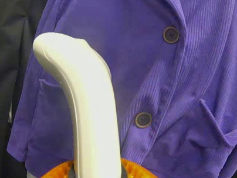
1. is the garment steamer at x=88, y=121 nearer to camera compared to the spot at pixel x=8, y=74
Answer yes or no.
Yes.
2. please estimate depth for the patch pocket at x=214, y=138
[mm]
212 mm.
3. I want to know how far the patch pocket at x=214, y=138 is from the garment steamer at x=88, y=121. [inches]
6.9 in.
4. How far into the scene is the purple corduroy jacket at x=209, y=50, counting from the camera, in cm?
21.3 cm.
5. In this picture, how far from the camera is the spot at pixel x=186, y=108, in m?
0.222 m.
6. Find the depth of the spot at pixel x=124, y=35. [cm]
24.4 cm.
